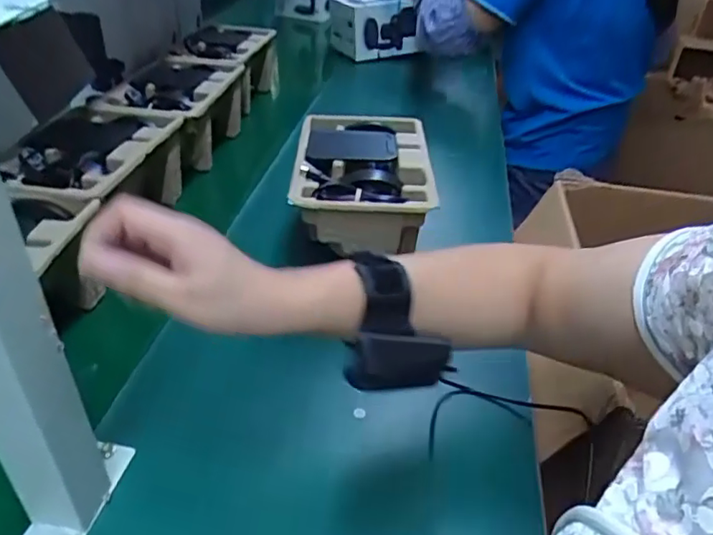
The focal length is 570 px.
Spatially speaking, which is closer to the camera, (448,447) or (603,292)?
(603,292)

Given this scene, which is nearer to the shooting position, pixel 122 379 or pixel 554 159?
pixel 122 379

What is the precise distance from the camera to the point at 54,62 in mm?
704

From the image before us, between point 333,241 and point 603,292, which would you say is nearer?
point 603,292

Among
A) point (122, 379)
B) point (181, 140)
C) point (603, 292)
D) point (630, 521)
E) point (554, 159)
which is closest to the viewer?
point (630, 521)

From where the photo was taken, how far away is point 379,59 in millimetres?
1272

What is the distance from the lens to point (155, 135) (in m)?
0.670

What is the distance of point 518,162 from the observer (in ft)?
3.591

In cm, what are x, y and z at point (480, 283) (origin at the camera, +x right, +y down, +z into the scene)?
(8.3, 1.1, 38.3)

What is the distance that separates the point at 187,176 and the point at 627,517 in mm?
714

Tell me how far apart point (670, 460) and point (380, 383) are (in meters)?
0.165

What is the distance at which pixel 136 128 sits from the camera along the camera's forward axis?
700mm

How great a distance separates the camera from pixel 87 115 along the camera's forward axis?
2.405 ft

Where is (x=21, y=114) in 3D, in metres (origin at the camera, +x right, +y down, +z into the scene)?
(-0.357, -0.163, 0.612)

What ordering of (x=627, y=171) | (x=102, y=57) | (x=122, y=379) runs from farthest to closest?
(x=627, y=171) > (x=102, y=57) > (x=122, y=379)

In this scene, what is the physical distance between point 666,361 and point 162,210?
289mm

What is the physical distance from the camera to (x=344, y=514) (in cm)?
47.9

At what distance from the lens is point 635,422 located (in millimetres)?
403

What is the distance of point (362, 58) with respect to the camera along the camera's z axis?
1281 millimetres

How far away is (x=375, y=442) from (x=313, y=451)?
0.054m

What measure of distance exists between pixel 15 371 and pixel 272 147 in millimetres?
788

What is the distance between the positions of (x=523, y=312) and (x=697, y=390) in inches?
6.40

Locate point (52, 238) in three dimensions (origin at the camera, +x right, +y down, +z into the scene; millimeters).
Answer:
(-265, -25, 500)
